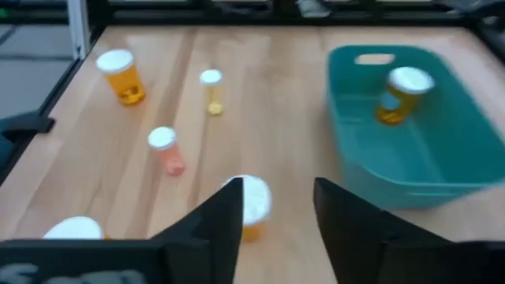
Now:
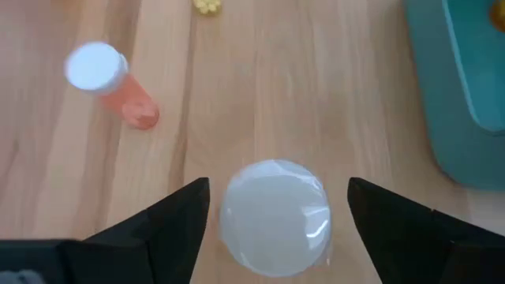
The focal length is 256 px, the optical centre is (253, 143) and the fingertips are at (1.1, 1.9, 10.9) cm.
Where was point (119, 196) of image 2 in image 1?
[157, 215]
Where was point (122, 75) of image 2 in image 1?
[174, 141]
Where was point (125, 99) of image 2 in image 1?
[169, 157]
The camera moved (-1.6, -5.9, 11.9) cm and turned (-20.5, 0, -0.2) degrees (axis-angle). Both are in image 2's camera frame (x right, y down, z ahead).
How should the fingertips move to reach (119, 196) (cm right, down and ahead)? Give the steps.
Same point in image 1: (157, 215)
Lens distortion: small
With the camera's turn undone = (157, 215) rotated by (20.5, 0, 0.2) degrees = (160, 121)
Disparity in y = 121 − 196 = -75 px
Pixels from centre = 121 − 143 = -22 px
Depth = (focal length × move down − pixels from centre × move ahead) / disparity = (256 × (-5.9) − (-22) × 11.9) / (-75) = (-1510.4 − (-261.8)) / (-75) = -1248.6 / (-75) = 16.6 cm
Right of the camera = (x − centre x) × depth / focal length = (119 − 253) × 16.6 / 256 = -8.7 cm
Down from the camera = (y − centre y) × depth / focal length = (196 − 143) × 16.6 / 256 = 3.4 cm
From the fingertips = (right, down, depth) − fingertips = (-8.7, 3.4, 16.6) − (1.1, 1.9, 10.9) = (-9.8, 1.5, 5.7) cm
If I closed now, would that point be between the fingertips? no
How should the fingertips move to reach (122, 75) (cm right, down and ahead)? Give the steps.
Same point in image 1: (174, 141)
Lens distortion: small
With the camera's turn undone = (174, 141) rotated by (20.5, 0, 0.2) degrees = (169, 45)
Disparity in x = 169 − 122 = 47 px
Pixels from centre = 169 − 253 = -84 px
Depth = (focal length × move right − pixels from centre × move ahead) / disparity = (256 × (-1.6) − (-84) × 11.9) / 47 = (-409.6 − (-999.6)) / 47 = 590 / 47 = 12.6 cm
Right of the camera = (x − centre x) × depth / focal length = (122 − 253) × 12.6 / 256 = -6.4 cm
Down from the camera = (y − centre y) × depth / focal length = (75 − 143) × 12.6 / 256 = -3.3 cm
From the fingertips = (right, down, depth) − fingertips = (-6.4, -3.3, 12.6) − (1.1, 1.9, 10.9) = (-7.5, -5.2, 1.7) cm
If I closed now, would that point be between the fingertips? no
